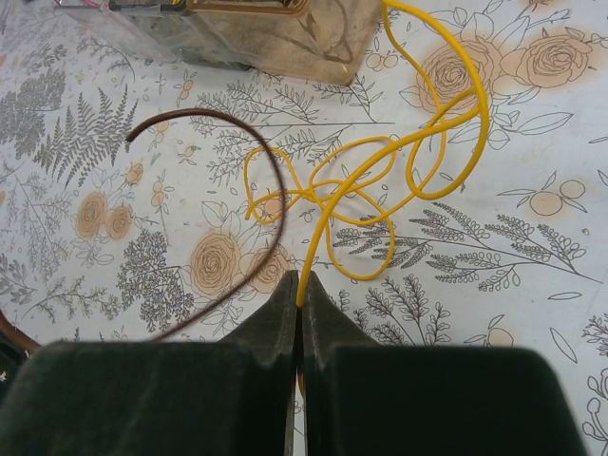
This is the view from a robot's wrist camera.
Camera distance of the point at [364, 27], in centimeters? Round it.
21 centimeters
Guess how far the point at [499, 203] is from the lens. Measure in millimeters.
164 millimeters
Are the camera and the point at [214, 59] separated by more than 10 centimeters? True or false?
true
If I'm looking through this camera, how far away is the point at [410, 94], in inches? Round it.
8 inches
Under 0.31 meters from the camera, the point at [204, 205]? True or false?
true
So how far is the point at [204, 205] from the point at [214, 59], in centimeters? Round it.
10 centimeters
